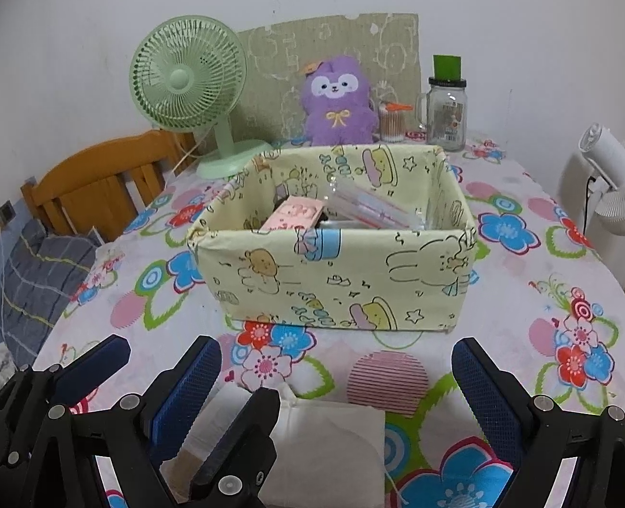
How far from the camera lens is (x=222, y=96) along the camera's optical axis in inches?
16.73

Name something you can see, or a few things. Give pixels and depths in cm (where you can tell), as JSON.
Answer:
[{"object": "green lid", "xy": [447, 68], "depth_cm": 39.9}, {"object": "clear plastic bag", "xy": [377, 210]}, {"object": "pale yellow fabric box", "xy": [338, 284], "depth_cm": 19.2}, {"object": "green patterned board", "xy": [333, 49], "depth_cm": 51.6}, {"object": "pink packet", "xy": [292, 214], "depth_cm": 25.9}, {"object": "purple plush toy", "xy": [338, 97], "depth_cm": 48.8}]

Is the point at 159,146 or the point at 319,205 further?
the point at 159,146

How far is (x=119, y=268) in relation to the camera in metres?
0.36

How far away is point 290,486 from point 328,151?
283 millimetres

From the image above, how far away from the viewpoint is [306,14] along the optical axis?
0.47m

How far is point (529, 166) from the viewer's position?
59.6 centimetres

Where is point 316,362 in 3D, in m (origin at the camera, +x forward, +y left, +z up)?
(0.212, -0.002, -0.082)

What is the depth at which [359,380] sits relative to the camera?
196 mm

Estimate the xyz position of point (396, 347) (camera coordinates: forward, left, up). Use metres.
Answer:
(0.210, -0.063, -0.071)

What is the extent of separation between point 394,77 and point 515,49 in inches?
12.19

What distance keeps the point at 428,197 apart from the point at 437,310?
0.449 feet

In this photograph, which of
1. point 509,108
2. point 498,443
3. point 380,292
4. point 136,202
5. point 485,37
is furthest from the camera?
point 136,202

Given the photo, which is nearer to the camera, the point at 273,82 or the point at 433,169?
the point at 433,169

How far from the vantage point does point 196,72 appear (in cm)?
37.8

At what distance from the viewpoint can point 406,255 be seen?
0.542 feet

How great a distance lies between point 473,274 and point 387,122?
1.304 ft

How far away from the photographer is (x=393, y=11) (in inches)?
17.34
